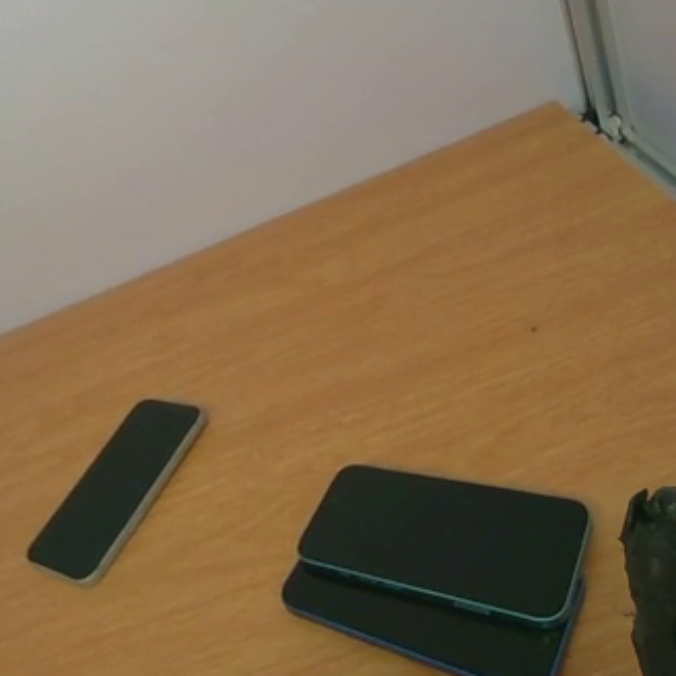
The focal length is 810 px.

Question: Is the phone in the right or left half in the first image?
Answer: left

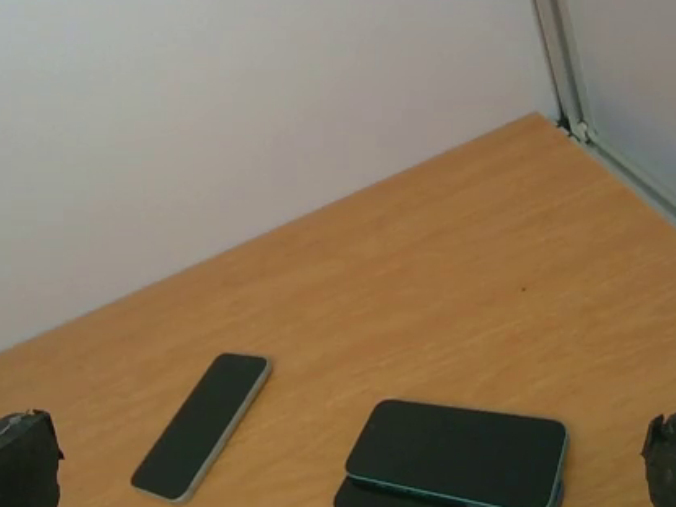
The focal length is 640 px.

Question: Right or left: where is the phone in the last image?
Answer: left

